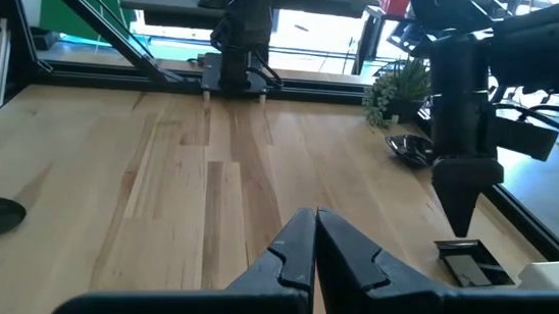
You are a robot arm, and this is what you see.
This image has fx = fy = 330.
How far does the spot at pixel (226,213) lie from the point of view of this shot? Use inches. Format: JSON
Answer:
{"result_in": 15.3}
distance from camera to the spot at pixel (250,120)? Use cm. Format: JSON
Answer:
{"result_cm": 58.9}
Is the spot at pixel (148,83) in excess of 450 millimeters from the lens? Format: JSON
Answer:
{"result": true}
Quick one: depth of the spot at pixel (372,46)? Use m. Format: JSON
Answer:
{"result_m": 3.172}
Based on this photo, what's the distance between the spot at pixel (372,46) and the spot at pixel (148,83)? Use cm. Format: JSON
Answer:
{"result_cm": 294.0}
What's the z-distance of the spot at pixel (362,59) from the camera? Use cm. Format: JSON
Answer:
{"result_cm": 315.0}
